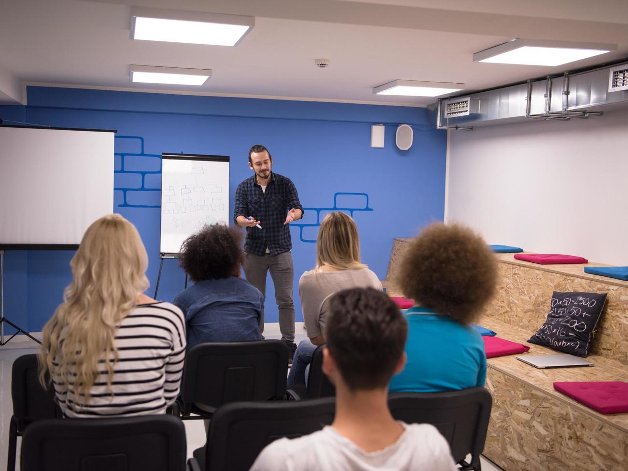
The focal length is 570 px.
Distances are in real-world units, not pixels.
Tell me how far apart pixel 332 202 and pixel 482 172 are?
62.1 inches

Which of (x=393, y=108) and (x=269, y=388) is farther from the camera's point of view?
(x=393, y=108)

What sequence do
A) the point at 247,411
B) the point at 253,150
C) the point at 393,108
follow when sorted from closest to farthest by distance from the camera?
1. the point at 247,411
2. the point at 253,150
3. the point at 393,108

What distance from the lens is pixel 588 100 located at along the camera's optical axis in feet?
13.3

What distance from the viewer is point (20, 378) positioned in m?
2.02

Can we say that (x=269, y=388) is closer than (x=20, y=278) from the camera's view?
Yes

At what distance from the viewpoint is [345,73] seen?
4.59m

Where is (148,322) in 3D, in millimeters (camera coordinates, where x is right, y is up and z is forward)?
(-474, -248, 1619)

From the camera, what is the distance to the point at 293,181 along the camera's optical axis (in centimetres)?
600

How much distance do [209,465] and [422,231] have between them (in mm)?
1006

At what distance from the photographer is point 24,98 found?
17.0 ft

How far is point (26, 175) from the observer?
4.99 m

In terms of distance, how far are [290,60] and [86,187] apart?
2.30m

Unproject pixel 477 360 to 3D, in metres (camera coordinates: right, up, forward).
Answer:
(0.50, -0.38, 1.74)

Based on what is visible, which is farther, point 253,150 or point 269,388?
point 253,150

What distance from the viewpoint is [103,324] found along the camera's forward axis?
155 cm

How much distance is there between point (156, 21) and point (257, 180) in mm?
1987

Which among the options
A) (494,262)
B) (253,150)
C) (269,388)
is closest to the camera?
(494,262)

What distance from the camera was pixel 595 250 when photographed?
14.5 feet

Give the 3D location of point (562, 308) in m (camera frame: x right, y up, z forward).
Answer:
(1.61, -0.47, 3.66)

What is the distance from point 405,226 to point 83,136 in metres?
3.44

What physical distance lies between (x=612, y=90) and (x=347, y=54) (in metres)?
1.80

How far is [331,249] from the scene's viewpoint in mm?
2742
